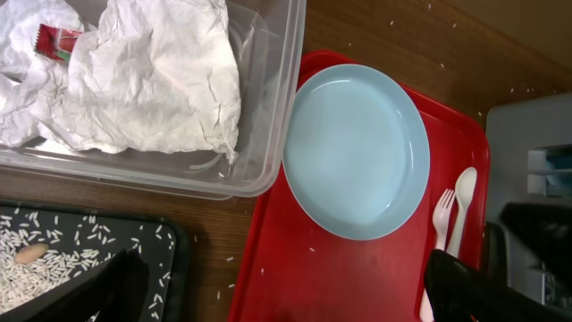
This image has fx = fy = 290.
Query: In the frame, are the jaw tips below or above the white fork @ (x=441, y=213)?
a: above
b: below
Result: b
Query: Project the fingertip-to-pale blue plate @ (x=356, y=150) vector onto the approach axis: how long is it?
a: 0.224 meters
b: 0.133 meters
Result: a
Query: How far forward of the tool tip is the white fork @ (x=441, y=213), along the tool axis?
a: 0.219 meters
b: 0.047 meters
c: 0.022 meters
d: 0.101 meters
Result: a
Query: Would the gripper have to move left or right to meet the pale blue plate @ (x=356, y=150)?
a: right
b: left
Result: a
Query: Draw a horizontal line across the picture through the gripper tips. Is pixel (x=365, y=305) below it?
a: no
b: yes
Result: b
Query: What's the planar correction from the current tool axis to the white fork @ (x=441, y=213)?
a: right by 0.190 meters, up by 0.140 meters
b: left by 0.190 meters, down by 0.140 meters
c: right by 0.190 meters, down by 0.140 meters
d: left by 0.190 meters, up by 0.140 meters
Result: c
